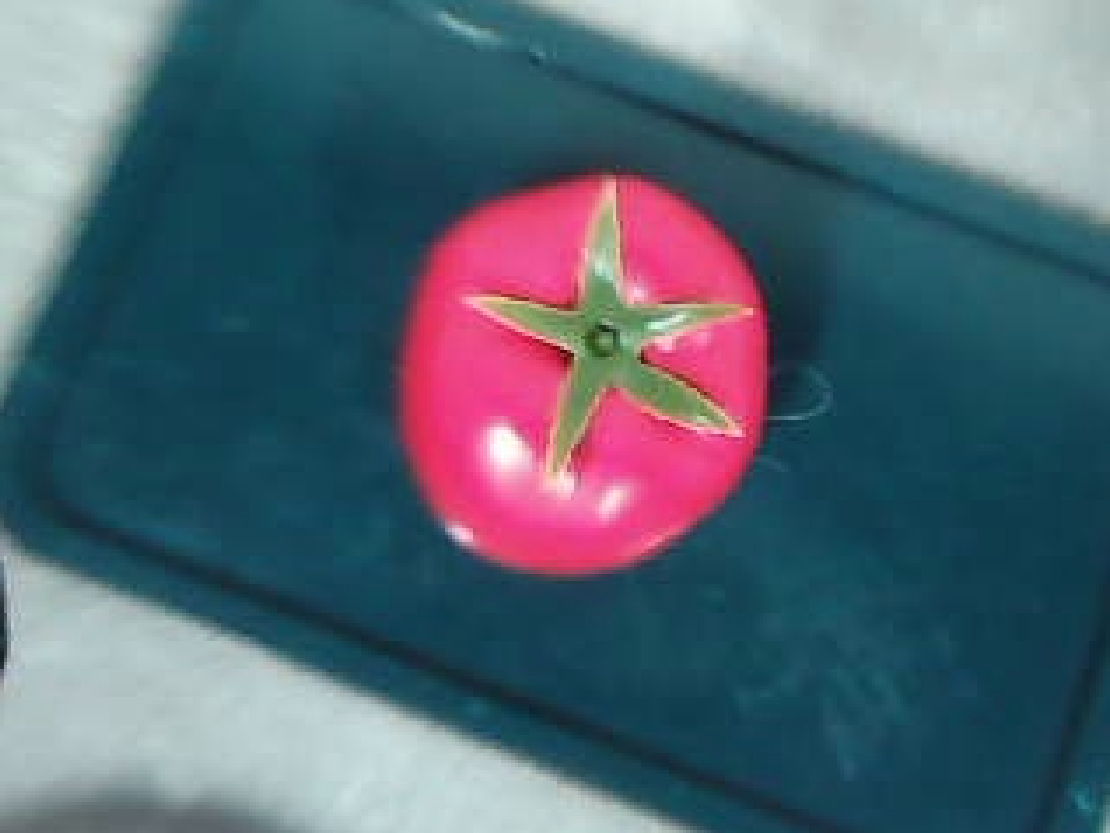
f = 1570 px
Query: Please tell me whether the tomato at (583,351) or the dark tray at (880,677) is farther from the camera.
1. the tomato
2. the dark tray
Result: 2
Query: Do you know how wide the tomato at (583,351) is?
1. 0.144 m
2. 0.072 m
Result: 2
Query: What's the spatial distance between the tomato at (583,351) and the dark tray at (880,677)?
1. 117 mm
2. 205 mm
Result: 1
